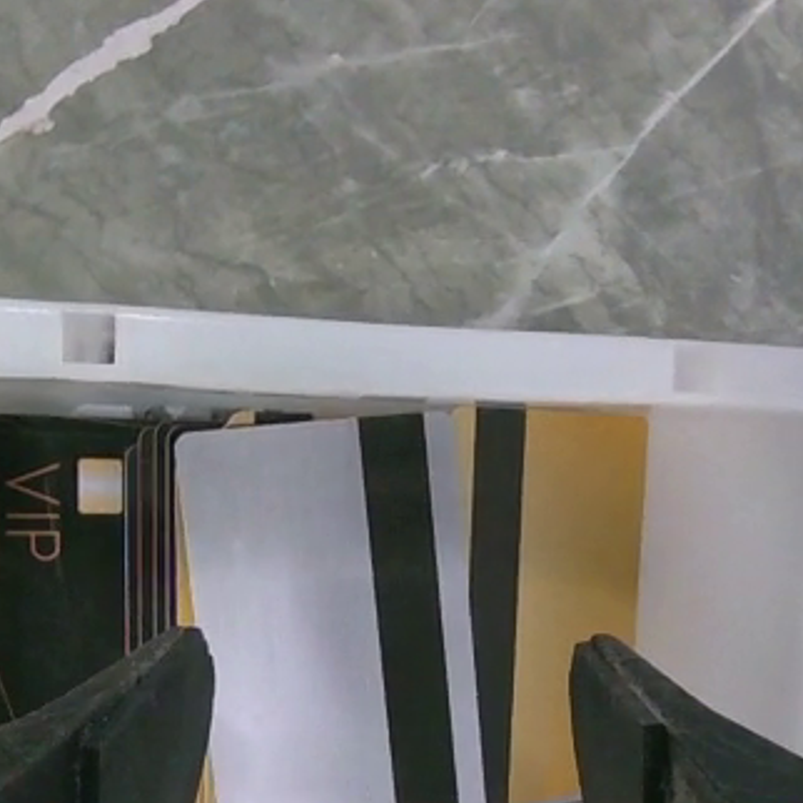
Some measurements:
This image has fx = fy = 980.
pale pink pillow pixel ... not in frame
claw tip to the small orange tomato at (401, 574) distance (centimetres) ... no small orange tomato in view
credit cards pixel ... (322, 637)
